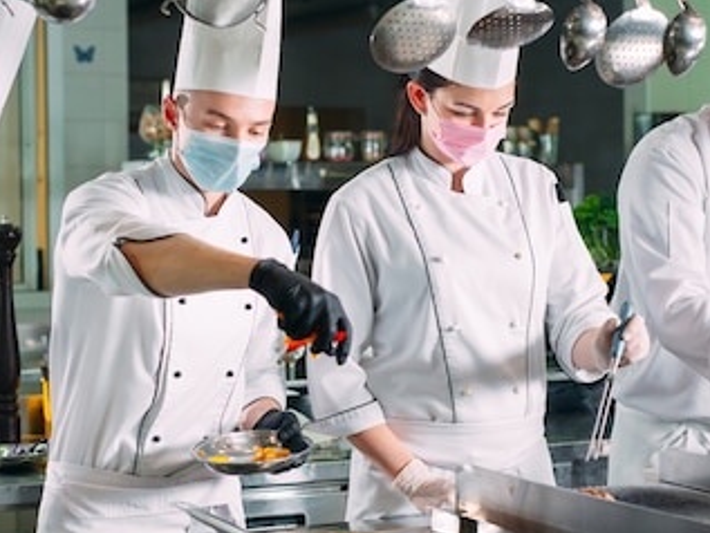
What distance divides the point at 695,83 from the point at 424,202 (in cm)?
378

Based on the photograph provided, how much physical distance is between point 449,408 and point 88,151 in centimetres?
446

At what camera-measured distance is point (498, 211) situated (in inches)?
135

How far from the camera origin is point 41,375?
551 centimetres

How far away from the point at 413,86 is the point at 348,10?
5220 millimetres

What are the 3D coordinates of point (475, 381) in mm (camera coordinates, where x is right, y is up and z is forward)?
(238, -227, 3287)

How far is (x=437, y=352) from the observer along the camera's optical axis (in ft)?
10.8

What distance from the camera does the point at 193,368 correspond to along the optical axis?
3.14 metres

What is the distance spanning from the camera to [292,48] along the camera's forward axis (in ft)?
27.9

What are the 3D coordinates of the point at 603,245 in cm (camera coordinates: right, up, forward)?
(86, 7, 579)

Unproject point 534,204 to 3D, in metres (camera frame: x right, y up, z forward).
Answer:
(0.38, 0.13, 3.49)

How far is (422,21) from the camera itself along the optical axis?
2405 millimetres

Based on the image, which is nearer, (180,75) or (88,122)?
(180,75)

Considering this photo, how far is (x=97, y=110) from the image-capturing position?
745cm

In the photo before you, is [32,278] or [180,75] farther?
[32,278]

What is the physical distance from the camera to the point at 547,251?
348 cm

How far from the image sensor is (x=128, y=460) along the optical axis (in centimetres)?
308

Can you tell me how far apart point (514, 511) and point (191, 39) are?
113 centimetres

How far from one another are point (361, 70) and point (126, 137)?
151cm

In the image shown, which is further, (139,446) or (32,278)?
(32,278)

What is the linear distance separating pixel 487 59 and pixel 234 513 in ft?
3.25
